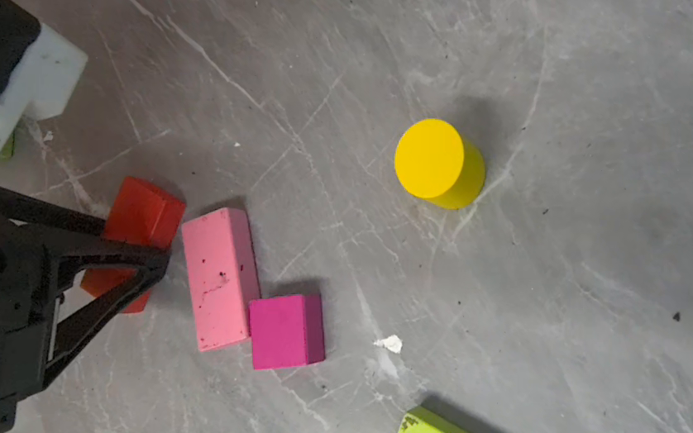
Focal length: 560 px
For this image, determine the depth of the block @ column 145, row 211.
Depth: 31.3 centimetres.
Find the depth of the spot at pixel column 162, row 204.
Roughly 31.1 centimetres from the viewpoint.
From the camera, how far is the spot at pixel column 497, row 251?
23.1 centimetres.
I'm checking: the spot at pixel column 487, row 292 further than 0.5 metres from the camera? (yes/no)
No.
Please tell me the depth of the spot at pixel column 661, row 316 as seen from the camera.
About 19.3 centimetres from the camera.
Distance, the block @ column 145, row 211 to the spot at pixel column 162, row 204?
Best guess: 1.0 centimetres.
